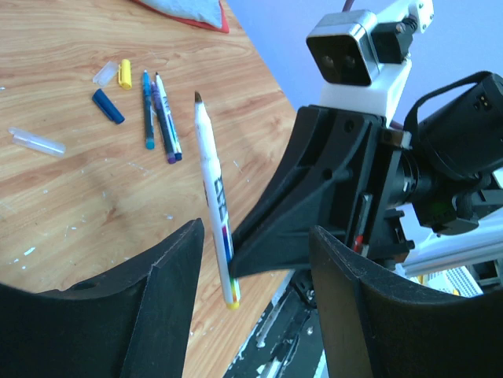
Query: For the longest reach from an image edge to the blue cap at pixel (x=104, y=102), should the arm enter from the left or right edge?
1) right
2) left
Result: 1) right
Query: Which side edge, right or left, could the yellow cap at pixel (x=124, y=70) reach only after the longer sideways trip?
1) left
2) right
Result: 2) right
